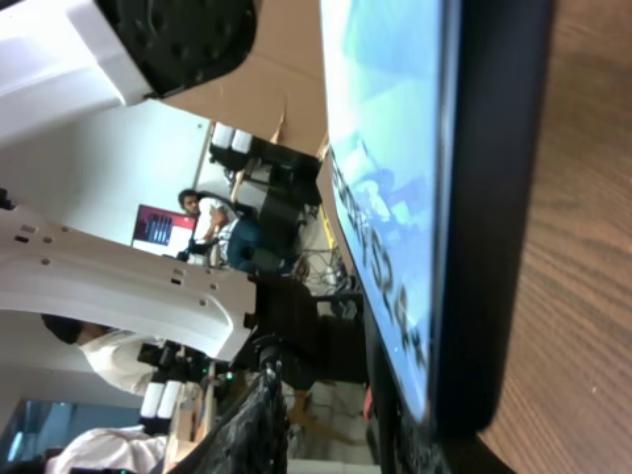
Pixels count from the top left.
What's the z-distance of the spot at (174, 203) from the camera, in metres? About 4.407 metres.
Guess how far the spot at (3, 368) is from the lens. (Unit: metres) Roughly 4.091 metres.
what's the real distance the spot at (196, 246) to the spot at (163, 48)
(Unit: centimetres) approx 307.7 centimetres
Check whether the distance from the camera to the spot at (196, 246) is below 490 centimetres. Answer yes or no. yes
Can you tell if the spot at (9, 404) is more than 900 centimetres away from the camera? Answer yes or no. no
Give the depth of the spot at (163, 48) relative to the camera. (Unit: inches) Close to 7.8 inches.
